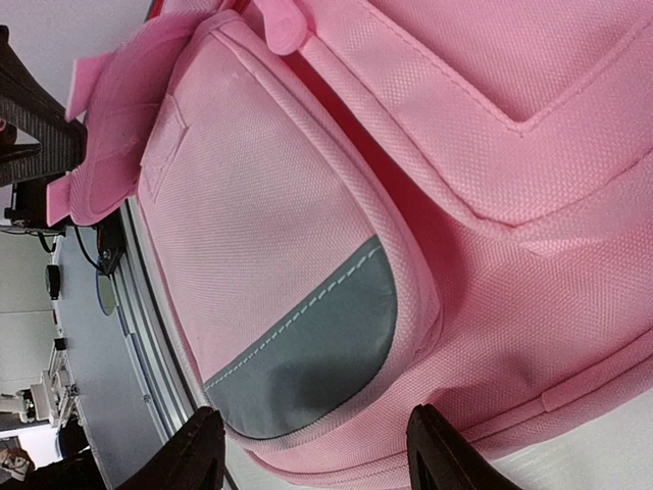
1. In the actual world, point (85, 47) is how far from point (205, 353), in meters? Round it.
0.53m
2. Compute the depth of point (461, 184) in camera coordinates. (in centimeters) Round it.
7cm
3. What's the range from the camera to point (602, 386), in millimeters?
63mm
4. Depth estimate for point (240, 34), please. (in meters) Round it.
0.11m
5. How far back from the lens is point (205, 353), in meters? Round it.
0.13m
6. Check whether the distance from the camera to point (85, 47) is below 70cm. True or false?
true
